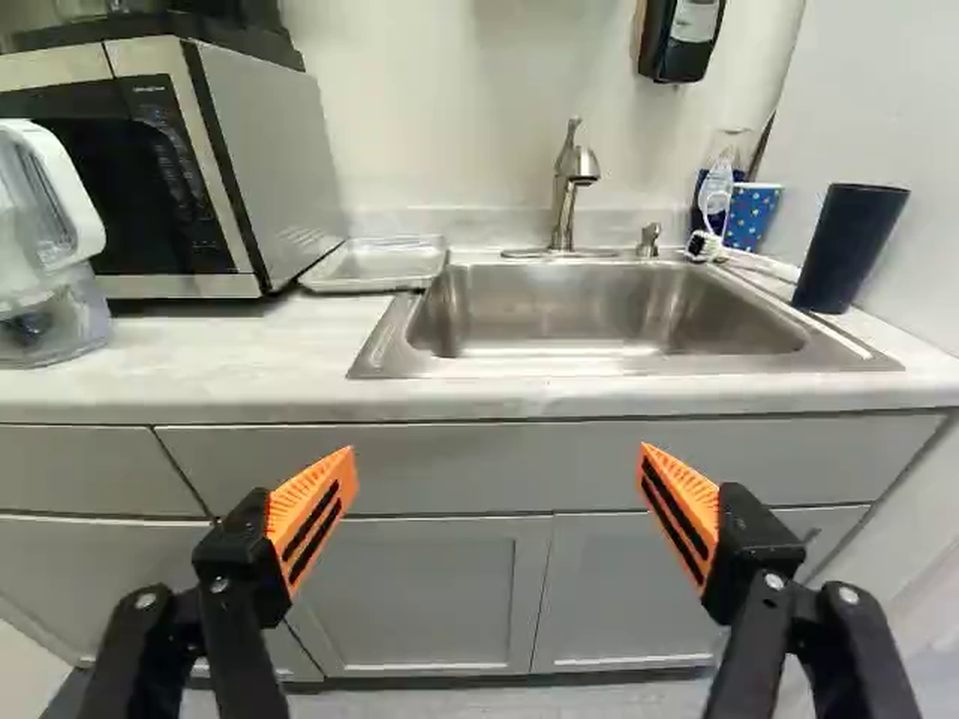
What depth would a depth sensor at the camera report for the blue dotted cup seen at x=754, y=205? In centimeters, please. about 68.0 centimeters
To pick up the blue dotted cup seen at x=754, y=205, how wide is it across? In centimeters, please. about 7.6 centimeters
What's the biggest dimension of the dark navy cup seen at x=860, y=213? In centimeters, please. about 16.8 centimeters
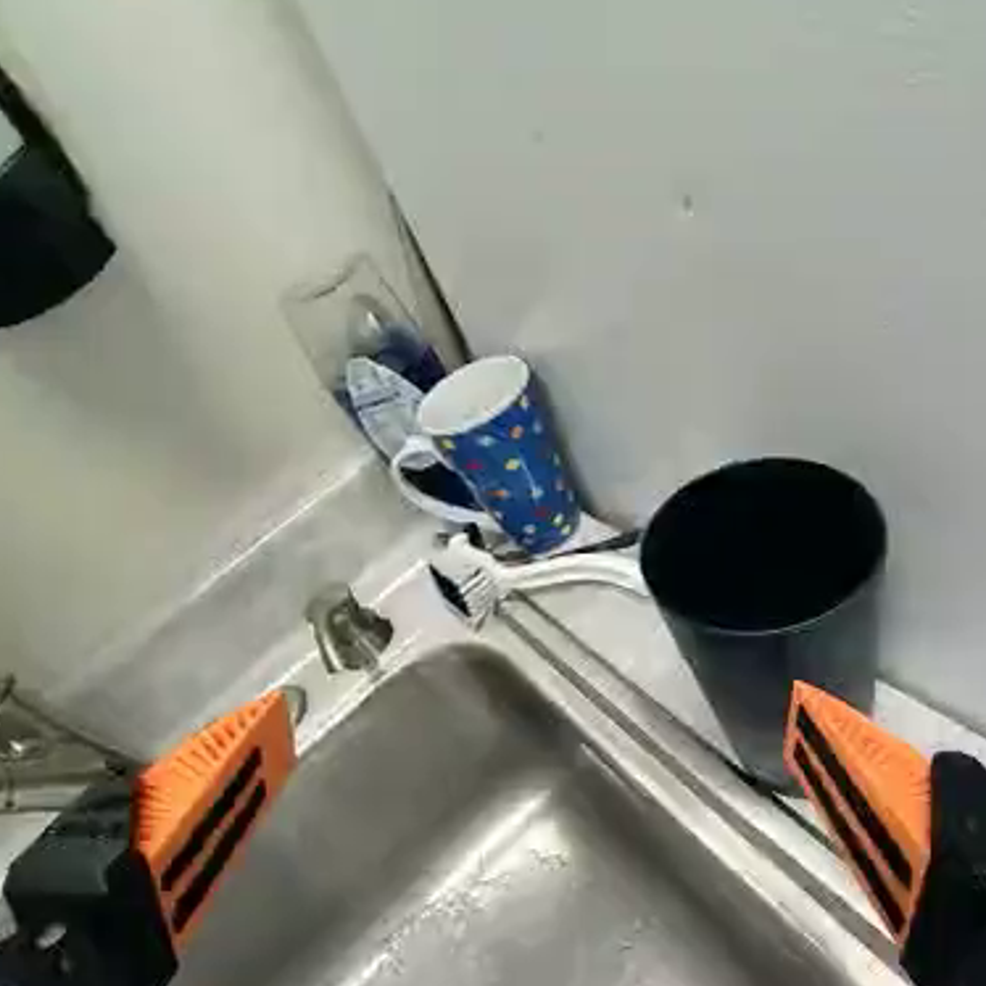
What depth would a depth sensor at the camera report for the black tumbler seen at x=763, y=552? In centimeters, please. about 30.1 centimeters
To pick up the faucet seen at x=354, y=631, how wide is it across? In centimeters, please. about 6.5 centimeters
